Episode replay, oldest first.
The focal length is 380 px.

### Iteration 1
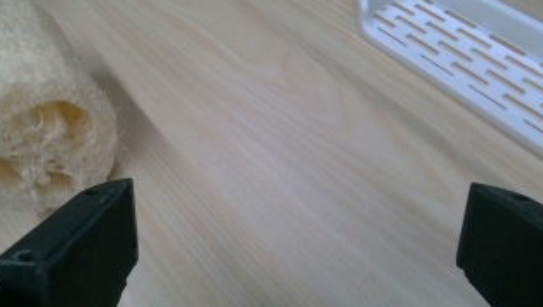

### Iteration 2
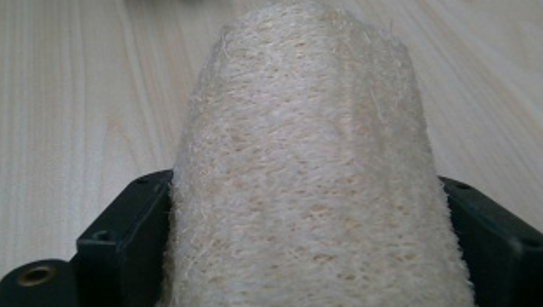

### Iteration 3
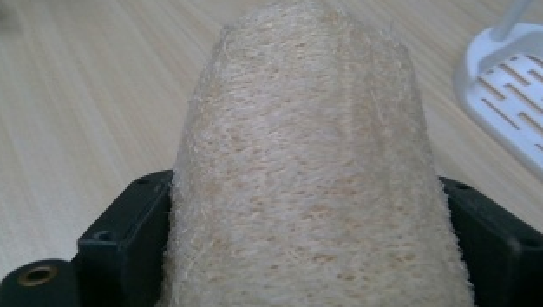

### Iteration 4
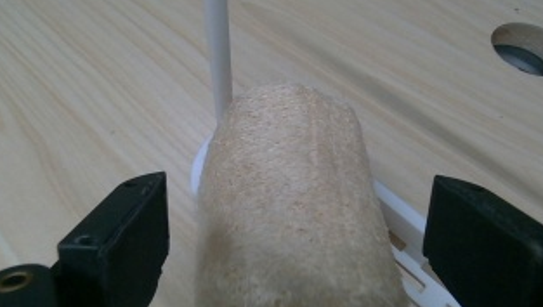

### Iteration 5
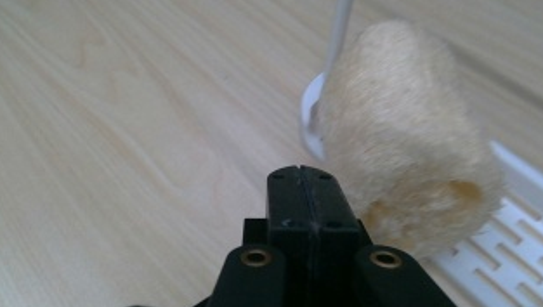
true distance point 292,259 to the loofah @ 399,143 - 7.5 centimetres.
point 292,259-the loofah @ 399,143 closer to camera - Point 292,259.
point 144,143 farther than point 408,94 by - 6.5 centimetres.
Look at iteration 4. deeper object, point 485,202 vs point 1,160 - Point 1,160.
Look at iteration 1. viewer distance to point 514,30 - 21.7 centimetres.
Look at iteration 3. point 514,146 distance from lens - 17.1 centimetres.
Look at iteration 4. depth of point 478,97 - 21.4 centimetres.
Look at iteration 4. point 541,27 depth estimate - 25.1 centimetres.
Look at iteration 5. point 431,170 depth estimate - 13.2 centimetres.
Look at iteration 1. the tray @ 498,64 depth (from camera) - 21.2 centimetres.
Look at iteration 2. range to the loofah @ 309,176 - 5.6 centimetres.
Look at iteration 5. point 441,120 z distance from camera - 13.4 centimetres.
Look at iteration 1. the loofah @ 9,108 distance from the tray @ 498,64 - 23.4 centimetres.
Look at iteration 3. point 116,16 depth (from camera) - 21.9 centimetres.
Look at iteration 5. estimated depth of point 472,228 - 14.1 centimetres.
